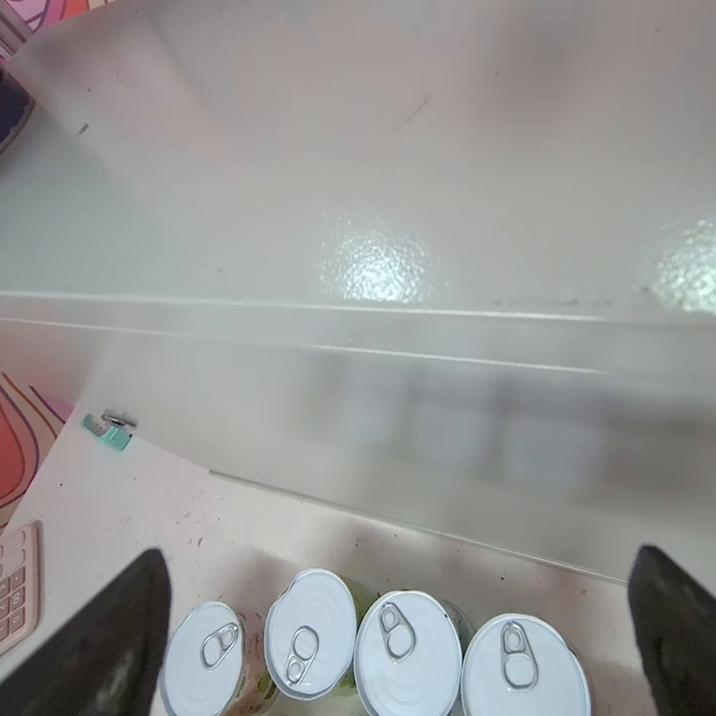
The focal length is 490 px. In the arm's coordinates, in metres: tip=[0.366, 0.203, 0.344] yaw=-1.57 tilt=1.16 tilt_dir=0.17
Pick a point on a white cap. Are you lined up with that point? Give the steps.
White cap: pixel (524, 675)
Spot straight below the gripper: (552, 662)
Error right in the picture: about -0.018 m
Error up in the picture: about -0.006 m
Picture right, in the arm's axes = (cos(yaw), sin(yaw)) = (cos(-1.57), sin(-1.57)) = (0.001, -1.000)
Picture up, in the arm's axes = (-sin(yaw), cos(yaw)) = (1.000, 0.001)
Move = error right * picture right + error up * picture up = -0.018 * (0.001, -1.000) + (-0.006) * (1.000, 0.001) = (-0.006, 0.018) m
Goal = tip + move = (0.366, 0.203) + (-0.006, 0.018) = (0.360, 0.221) m
Distance to move = sqrt((-0.006)^2 + 0.018^2) = 0.019 m
Lined up (within 0.02 m)? 0.019 < 0.02, so yes
